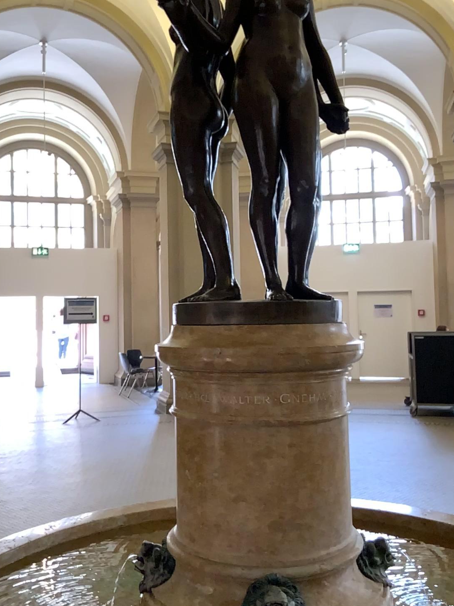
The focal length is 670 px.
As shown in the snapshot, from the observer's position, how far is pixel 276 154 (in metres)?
1.57

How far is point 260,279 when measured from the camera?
164cm

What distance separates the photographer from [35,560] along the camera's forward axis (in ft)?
7.32

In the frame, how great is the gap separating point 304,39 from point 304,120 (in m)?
0.21

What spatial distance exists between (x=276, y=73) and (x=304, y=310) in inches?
22.2

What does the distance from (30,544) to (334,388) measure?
123 cm

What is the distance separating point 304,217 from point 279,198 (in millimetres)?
83

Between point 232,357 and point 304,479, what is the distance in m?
0.33

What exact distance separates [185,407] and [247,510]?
0.27 meters

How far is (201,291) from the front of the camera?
1.68 meters

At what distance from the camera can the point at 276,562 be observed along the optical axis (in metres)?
1.53

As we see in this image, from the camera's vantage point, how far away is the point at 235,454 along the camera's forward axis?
154 centimetres

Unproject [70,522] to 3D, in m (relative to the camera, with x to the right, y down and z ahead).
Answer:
(-0.55, 0.77, 2.37)

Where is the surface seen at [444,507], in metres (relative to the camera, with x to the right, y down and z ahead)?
(0.78, 0.73, 2.43)

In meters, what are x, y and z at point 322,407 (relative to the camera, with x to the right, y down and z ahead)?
(0.22, 0.24, 1.58)

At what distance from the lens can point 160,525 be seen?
8.18 feet

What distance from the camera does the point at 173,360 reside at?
1.63m

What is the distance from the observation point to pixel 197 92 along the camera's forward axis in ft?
5.47
